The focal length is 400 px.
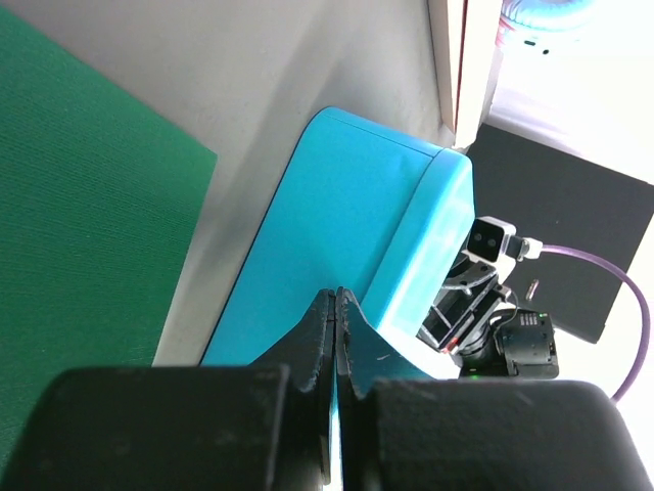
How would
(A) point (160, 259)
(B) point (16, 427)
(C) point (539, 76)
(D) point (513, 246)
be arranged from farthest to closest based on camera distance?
(C) point (539, 76) > (D) point (513, 246) > (A) point (160, 259) > (B) point (16, 427)

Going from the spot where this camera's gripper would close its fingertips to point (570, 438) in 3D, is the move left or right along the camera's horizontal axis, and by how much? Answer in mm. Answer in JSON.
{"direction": "right", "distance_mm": 17}

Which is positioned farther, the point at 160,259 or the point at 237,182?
the point at 237,182

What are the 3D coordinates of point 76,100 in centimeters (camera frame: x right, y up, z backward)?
(-4.7, 2.7, -7.3)

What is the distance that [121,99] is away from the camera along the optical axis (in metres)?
0.08

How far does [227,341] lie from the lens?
16.7 cm

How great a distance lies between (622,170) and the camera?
2.235 ft

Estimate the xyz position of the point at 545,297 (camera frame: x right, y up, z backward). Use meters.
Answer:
(0.352, -0.084, -0.656)

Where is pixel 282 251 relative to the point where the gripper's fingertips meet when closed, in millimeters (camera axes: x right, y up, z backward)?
(-21, 17, -15)

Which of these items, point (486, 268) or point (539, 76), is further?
point (539, 76)

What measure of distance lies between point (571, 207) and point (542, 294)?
0.524 feet

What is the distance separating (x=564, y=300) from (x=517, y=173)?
231mm

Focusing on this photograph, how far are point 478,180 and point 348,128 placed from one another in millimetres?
616

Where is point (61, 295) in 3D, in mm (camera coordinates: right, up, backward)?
(-54, -10, -79)

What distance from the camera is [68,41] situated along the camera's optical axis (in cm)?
7.1

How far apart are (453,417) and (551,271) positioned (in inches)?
28.50

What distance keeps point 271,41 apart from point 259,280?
8.9cm

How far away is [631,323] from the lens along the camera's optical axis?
2.808 feet

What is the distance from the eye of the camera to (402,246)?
0.505 ft

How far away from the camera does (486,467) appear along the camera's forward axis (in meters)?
0.03

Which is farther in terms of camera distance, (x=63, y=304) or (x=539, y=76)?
(x=539, y=76)

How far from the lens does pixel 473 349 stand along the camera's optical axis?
43.9 centimetres

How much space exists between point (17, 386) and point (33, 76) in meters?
0.06

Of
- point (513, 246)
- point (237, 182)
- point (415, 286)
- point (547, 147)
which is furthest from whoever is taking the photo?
point (547, 147)

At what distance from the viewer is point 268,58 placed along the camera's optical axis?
0.12 m

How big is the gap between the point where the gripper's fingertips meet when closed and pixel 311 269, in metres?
0.02

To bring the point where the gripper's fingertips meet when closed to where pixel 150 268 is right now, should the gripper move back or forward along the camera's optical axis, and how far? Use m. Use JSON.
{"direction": "back", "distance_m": 0.049}
